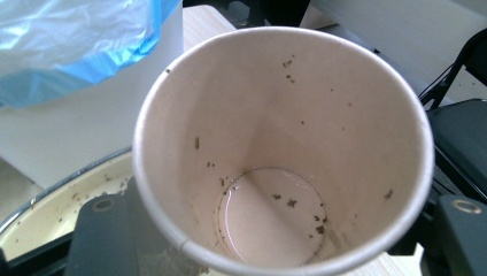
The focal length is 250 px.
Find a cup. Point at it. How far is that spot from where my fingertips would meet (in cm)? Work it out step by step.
Where the fingertips would meet: pixel (262, 156), depth ≈ 11.2 cm
Cup: pixel (283, 140), depth ≈ 15.2 cm
Ahead = object depth − fingertip depth = 15.2 − 11.2 = 4.0 cm
Right of the fingertips ≈ 1.6 cm
Down from the fingertips ≈ -0.7 cm
Distance = √(ahead² + right² + down²) = √(4.0² + 1.6² + (-0.7)²) = 4.4 cm
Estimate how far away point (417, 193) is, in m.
0.06
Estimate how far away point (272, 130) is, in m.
0.15
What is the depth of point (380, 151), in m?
0.09
